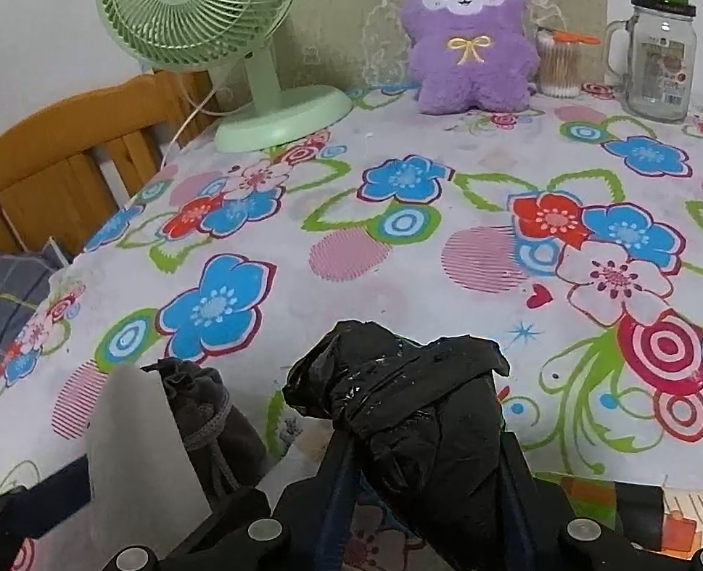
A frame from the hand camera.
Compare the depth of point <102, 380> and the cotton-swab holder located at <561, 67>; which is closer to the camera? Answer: point <102, 380>
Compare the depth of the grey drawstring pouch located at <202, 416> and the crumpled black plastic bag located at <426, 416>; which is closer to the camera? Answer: the crumpled black plastic bag
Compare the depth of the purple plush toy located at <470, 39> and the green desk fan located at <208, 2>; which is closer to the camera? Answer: the green desk fan
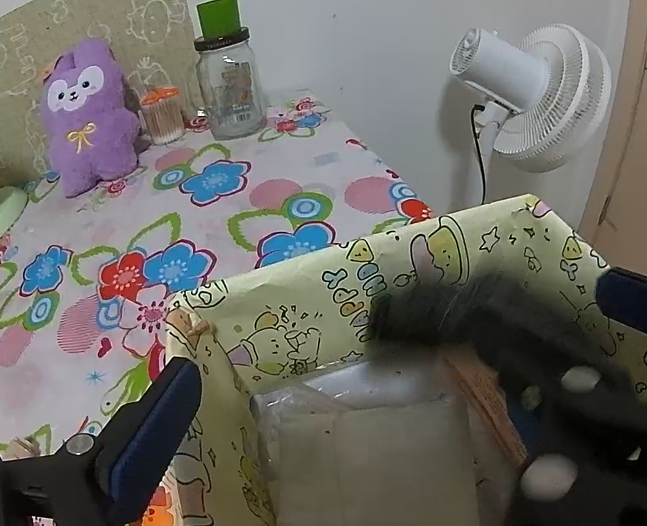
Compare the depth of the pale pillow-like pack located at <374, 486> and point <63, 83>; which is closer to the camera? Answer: the pale pillow-like pack located at <374, 486>
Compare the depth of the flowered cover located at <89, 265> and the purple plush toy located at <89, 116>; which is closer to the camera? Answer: the flowered cover
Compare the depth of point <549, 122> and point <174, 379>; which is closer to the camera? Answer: point <174, 379>
